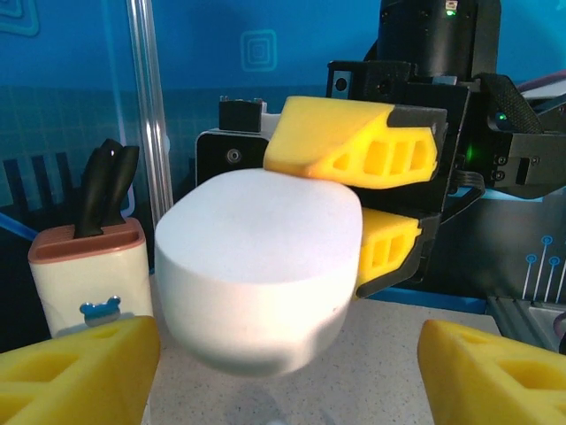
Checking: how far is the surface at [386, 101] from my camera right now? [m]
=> About 0.150 m
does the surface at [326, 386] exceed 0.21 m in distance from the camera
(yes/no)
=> Yes
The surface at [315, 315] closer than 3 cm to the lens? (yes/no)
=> No
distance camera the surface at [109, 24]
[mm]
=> About 666 mm
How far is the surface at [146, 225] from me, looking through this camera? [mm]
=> About 814 mm
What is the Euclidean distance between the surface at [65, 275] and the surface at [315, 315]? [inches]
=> About 16.8 in
